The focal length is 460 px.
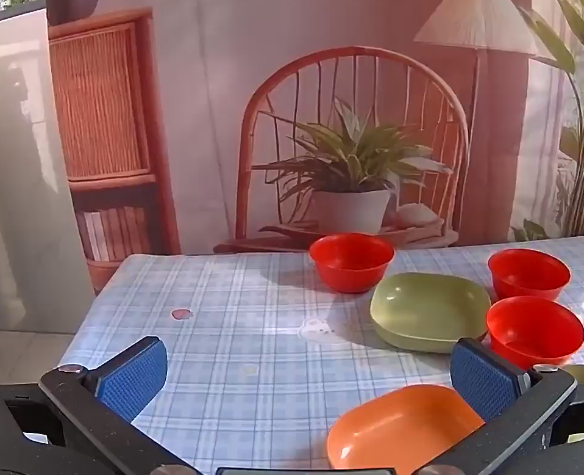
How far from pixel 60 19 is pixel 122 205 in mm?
361

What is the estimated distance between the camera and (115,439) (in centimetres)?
6.9

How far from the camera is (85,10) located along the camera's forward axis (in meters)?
0.65

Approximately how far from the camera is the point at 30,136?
1.10 m

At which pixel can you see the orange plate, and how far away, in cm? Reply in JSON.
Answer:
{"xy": [397, 431], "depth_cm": 38.5}

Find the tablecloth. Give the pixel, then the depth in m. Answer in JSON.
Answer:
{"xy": [206, 308], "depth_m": 0.599}

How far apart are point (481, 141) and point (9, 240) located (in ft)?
4.35

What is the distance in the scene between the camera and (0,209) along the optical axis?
1.19 m

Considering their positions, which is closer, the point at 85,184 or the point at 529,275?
the point at 529,275

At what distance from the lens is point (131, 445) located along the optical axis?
6.8cm

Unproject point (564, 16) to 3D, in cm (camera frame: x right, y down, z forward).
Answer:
(50.4, -41.0, 66.3)

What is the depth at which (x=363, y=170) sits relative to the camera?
78.9cm

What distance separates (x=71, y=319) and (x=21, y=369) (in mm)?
244

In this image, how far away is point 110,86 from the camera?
27.80 inches

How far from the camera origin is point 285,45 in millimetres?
694

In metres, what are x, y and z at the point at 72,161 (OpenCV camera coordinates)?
(-0.405, -0.138, 0.764)

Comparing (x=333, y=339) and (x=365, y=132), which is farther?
(x=365, y=132)

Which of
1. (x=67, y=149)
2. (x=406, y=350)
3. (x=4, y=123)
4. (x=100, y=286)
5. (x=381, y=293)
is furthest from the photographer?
(x=4, y=123)

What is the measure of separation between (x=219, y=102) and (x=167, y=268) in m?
0.29
